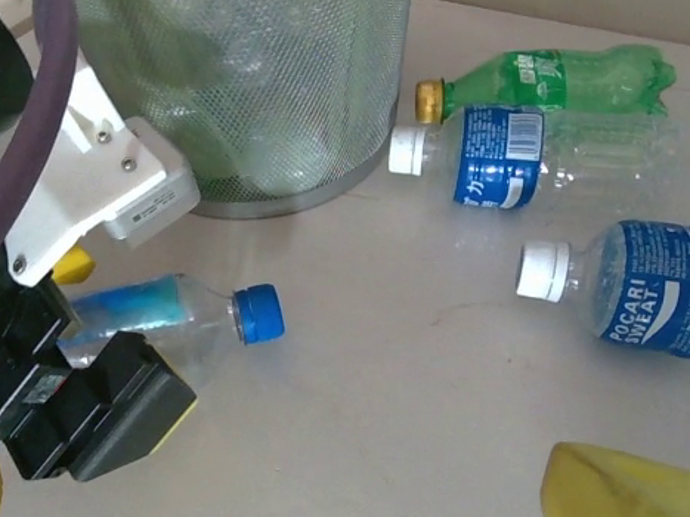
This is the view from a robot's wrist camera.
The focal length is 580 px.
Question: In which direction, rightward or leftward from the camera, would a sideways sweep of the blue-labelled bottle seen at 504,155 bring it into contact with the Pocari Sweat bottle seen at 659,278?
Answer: Rightward

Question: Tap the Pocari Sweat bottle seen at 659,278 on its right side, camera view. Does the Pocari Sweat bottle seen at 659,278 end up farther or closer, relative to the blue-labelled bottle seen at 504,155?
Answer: Closer

